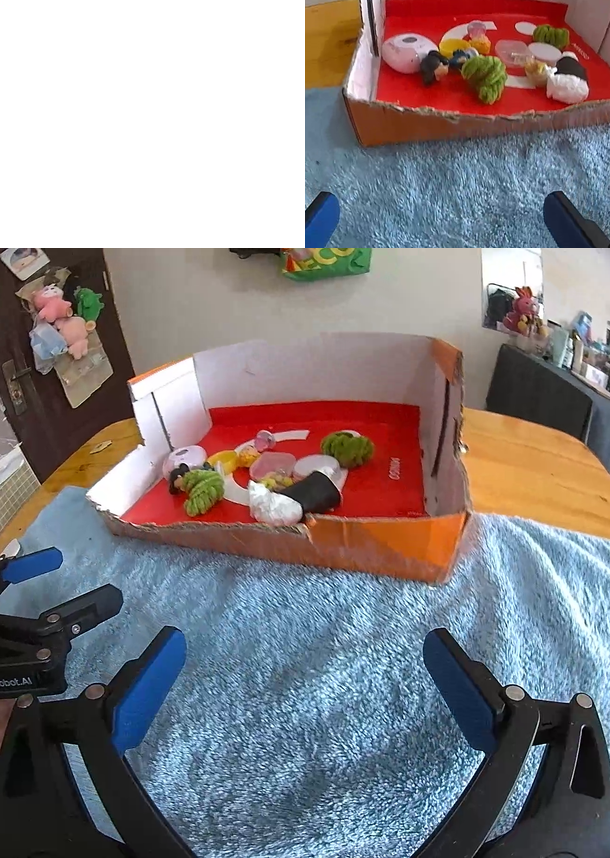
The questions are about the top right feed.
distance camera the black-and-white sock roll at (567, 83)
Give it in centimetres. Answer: 18.1 centimetres
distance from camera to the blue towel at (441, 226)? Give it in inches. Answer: 5.0 inches
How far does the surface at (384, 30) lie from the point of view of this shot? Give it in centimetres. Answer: 26.8 centimetres
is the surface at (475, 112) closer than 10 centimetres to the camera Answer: No
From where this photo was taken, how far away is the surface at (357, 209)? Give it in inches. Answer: 5.1 inches
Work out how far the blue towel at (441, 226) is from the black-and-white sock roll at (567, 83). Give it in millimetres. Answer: 141 millimetres
